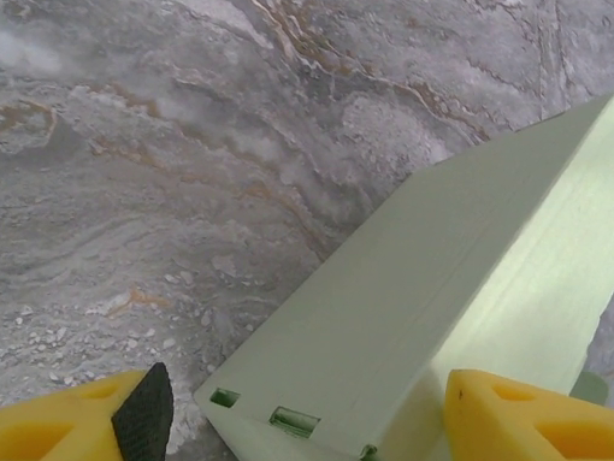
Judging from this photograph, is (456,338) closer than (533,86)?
Yes

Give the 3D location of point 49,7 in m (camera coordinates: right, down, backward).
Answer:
(-0.089, -0.077, -0.157)

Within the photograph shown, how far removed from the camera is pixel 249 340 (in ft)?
0.59

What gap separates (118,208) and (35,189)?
0.03 meters

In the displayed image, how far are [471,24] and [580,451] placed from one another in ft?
0.90

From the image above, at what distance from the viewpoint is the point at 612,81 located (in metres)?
0.38

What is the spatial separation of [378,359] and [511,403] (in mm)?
29

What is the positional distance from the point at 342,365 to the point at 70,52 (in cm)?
13.9

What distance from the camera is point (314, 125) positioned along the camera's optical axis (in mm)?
213

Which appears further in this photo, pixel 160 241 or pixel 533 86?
pixel 533 86

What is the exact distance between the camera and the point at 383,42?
0.799 ft

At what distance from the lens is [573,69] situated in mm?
348

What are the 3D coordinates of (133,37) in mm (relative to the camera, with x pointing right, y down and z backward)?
(-65, -72, -172)

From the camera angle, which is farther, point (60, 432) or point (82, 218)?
point (82, 218)

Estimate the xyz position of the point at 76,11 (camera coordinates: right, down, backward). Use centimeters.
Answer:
(-8.2, -7.8, -16.2)

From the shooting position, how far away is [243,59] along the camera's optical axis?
0.646 ft

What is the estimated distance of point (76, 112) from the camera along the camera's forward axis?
0.16 m

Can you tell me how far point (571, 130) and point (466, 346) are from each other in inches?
3.09

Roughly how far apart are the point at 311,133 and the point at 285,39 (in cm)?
4.4

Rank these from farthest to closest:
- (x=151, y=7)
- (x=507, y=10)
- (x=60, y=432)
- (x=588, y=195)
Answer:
(x=507, y=10)
(x=151, y=7)
(x=588, y=195)
(x=60, y=432)

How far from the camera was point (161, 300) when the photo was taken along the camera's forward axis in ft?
0.55

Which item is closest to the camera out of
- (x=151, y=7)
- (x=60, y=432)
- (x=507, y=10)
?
(x=60, y=432)

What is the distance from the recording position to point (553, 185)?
0.376 ft
